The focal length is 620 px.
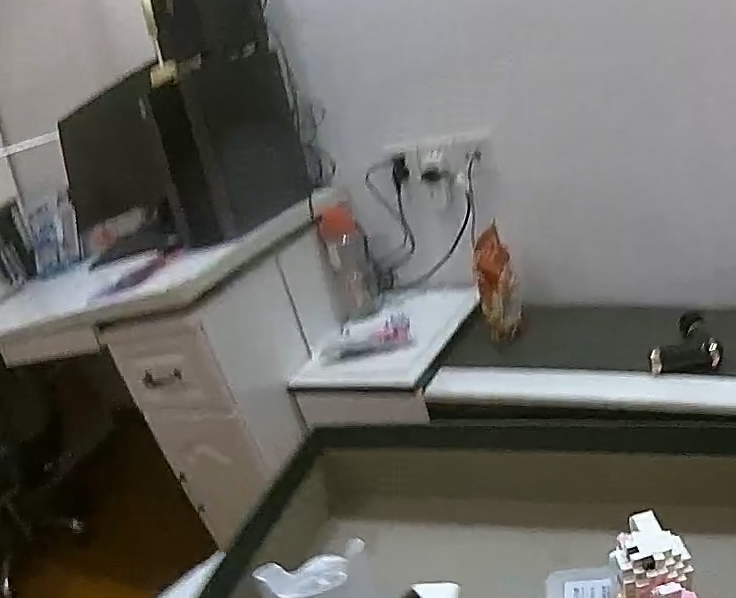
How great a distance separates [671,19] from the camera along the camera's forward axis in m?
0.962

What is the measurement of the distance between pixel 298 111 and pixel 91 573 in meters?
1.370

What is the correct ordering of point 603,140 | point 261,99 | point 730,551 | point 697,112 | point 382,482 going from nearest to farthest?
point 730,551 < point 382,482 < point 697,112 < point 603,140 < point 261,99

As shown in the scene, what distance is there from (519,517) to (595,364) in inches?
30.36

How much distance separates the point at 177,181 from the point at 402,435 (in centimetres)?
101.5

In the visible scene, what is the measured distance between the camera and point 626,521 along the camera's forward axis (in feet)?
0.948

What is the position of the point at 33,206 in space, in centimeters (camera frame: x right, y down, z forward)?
(-126.4, -42.4, 207.1)

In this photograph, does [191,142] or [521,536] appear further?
[191,142]

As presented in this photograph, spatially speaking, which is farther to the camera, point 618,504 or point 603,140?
point 603,140

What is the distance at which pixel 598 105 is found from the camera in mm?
1096

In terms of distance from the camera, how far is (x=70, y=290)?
1497 millimetres

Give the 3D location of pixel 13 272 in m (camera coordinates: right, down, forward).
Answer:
(-1.421, -0.205, 2.182)

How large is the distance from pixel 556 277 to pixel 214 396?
0.734 meters

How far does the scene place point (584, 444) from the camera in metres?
0.300

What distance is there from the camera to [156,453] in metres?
2.102

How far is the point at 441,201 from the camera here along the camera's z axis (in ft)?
4.364

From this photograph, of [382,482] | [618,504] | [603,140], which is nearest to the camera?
[618,504]

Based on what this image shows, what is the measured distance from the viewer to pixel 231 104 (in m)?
1.203

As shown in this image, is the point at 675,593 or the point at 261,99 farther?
the point at 261,99

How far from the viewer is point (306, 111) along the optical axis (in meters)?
1.414

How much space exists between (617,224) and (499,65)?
0.403m

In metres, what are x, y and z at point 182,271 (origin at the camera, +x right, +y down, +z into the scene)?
(-0.349, -0.066, 1.132)

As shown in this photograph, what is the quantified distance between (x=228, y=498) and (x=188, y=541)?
1.399ft
